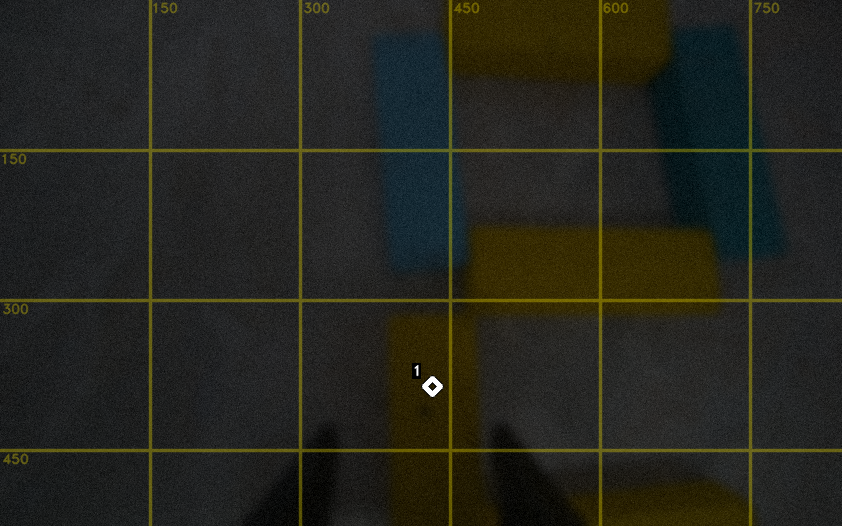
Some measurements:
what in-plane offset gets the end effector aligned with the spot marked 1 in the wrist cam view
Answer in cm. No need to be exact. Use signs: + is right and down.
1, -1
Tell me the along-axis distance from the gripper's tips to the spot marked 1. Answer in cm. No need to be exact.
1
